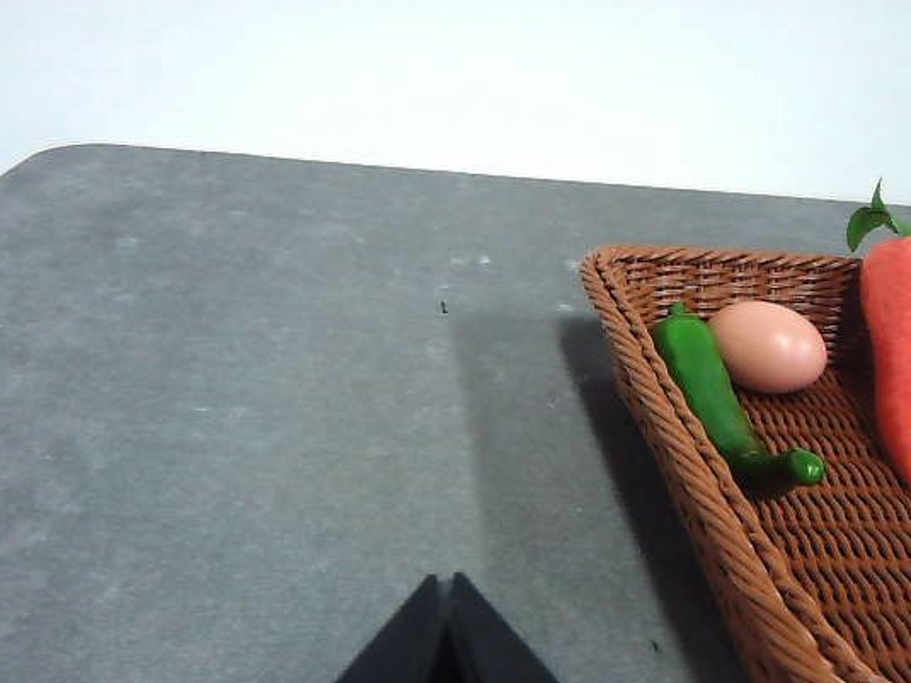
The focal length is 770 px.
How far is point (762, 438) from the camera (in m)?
0.36
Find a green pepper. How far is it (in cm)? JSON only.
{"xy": [721, 394], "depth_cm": 34.1}
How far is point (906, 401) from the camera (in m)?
0.34
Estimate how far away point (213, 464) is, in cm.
33.1
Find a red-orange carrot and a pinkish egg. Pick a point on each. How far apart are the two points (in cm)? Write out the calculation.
Red-orange carrot: pixel (908, 356), depth ≈ 35.4 cm
Pinkish egg: pixel (768, 346), depth ≈ 37.2 cm
Difference in the image plane ≈ 5.6 cm
Depth difference = 37.2 - 35.4 = 1.8 cm
Straight-line distance = sqrt(difference in the image plane^2 + depth difference^2) = sqrt(5.6^2 + 1.8^2) = 5.9 cm
